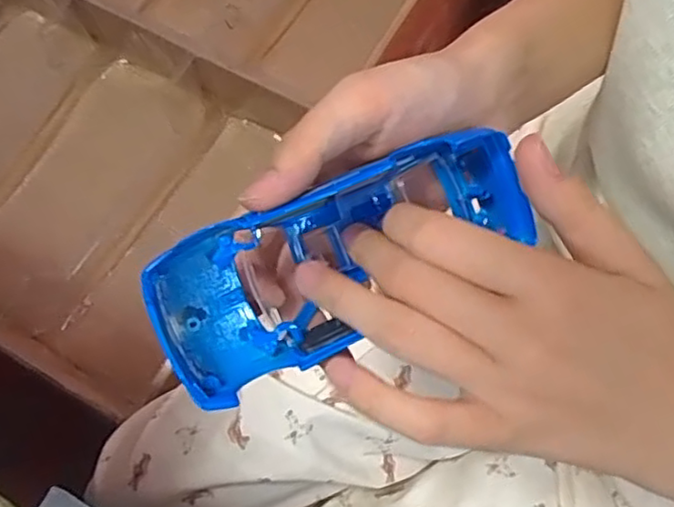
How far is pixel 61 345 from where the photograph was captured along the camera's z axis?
0.607 meters

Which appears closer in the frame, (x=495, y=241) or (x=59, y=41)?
(x=495, y=241)

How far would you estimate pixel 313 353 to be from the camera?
21.1cm

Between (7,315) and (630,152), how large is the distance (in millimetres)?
540

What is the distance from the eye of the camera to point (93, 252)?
0.634 metres

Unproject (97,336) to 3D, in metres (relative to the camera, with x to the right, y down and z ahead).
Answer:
(-0.229, 0.079, 0.619)

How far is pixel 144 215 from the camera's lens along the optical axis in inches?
25.41

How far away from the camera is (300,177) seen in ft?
0.665

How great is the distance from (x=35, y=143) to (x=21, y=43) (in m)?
0.135

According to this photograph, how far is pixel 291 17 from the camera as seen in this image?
2.343ft

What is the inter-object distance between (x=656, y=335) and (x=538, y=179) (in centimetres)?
5.7

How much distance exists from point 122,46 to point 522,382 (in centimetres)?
64.7

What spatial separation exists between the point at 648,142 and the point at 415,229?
0.152 meters

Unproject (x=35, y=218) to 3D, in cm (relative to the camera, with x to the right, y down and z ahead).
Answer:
(-29.5, -3.4, 63.5)

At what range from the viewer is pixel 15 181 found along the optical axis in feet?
2.229

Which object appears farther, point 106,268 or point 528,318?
point 106,268

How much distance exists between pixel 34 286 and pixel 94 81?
24.0cm

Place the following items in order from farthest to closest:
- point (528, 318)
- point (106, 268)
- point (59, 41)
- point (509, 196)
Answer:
point (59, 41) → point (106, 268) → point (509, 196) → point (528, 318)

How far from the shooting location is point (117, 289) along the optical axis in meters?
0.636

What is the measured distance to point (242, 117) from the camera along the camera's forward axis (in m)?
0.677

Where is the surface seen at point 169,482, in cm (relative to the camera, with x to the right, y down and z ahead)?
(-11.2, 15.4, 43.5)

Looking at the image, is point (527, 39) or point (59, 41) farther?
point (59, 41)

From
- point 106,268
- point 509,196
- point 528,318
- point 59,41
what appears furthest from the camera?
point 59,41
